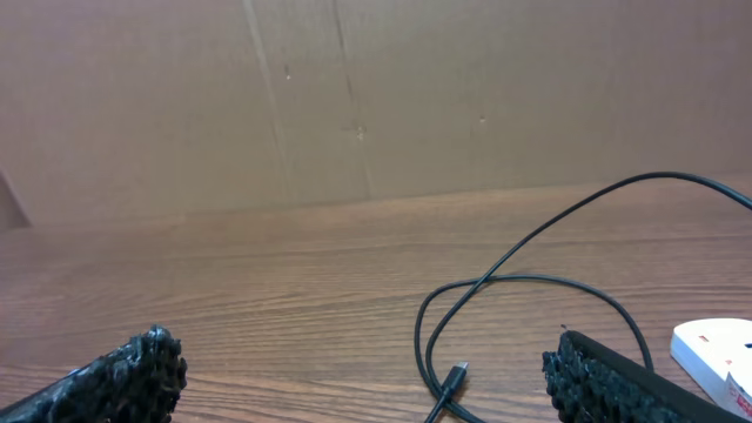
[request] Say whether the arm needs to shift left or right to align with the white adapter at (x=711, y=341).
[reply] right
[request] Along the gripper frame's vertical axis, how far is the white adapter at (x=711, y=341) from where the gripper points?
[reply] down by 12.3 centimeters
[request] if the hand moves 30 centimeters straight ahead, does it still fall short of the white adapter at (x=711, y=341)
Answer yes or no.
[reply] no
